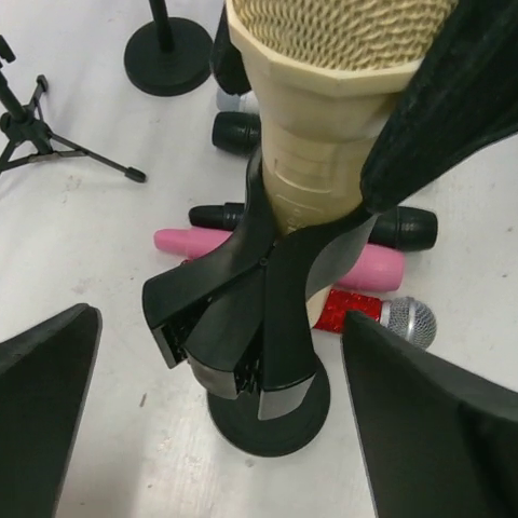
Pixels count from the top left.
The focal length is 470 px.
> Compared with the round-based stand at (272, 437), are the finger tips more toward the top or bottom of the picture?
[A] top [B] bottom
[A]
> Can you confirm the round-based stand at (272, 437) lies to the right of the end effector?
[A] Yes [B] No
[A]
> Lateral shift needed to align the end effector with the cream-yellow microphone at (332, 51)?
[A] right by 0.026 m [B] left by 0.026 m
[A]
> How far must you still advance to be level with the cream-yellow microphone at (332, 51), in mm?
19 mm
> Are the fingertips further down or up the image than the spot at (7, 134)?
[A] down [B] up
[A]
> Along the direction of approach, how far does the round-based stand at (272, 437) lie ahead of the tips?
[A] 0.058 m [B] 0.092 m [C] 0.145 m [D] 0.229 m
[A]
